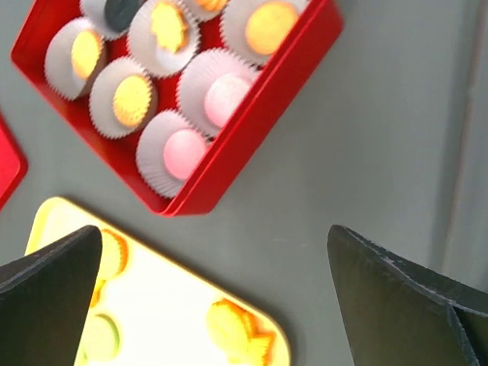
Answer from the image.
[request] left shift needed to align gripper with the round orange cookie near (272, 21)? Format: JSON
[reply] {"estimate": false}
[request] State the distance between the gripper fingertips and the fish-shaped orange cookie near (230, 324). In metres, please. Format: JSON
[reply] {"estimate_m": 0.174}
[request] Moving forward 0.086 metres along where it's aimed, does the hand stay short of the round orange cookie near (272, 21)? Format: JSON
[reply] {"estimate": true}
